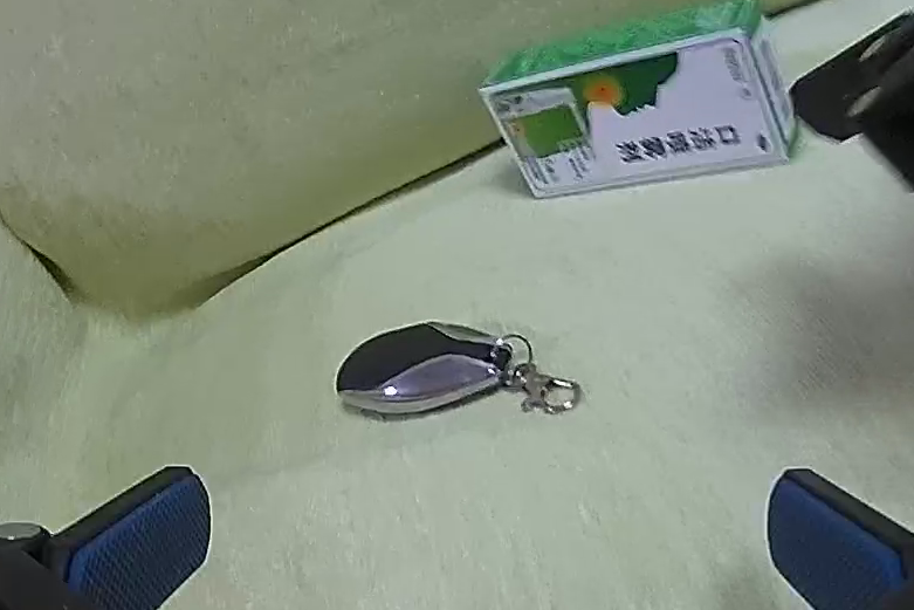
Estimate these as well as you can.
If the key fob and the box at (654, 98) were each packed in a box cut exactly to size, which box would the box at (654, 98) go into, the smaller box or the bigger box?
The bigger box
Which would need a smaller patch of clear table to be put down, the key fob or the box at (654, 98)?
The key fob
